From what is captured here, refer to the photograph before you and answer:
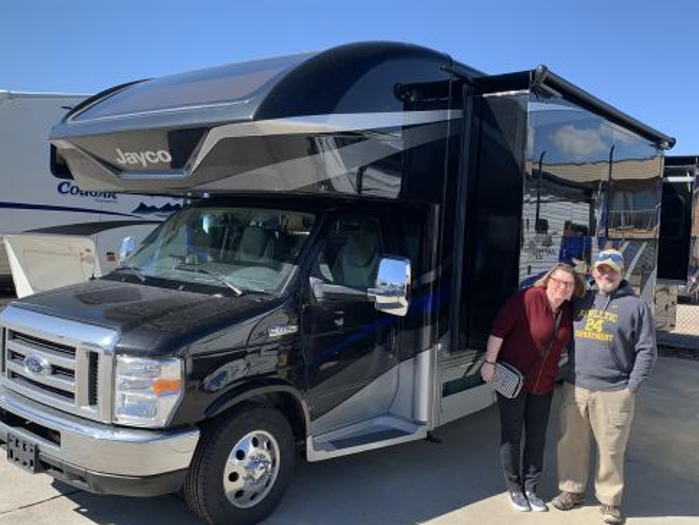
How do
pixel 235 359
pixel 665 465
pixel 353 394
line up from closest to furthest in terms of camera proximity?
pixel 235 359 → pixel 353 394 → pixel 665 465

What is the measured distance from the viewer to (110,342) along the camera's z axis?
3.85 meters

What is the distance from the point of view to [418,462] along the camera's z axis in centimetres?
561

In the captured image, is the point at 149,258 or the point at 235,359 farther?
the point at 149,258

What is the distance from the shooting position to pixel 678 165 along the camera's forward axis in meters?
10.7

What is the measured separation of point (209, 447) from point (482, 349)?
2422mm

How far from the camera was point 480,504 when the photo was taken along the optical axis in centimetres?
487

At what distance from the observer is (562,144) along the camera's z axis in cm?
591

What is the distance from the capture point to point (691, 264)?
1077 cm

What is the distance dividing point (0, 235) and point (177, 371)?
21.9 ft

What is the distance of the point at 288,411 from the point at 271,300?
767 mm

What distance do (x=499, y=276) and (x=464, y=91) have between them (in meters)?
1.41

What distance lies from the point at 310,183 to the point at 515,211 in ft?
6.09

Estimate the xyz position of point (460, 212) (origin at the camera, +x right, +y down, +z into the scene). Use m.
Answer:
(0.82, -0.37, 5.36)

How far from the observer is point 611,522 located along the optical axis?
464cm

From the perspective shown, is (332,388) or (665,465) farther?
(665,465)

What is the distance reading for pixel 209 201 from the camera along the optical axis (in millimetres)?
5512

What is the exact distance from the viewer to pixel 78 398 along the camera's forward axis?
3.95 meters

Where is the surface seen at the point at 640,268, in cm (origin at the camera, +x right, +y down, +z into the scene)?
(331, 7, 821)

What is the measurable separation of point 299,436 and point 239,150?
185 centimetres

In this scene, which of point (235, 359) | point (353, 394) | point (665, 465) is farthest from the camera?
point (665, 465)

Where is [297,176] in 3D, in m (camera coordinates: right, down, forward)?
(-0.31, -0.52, 4.38)

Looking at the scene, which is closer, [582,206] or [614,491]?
[614,491]
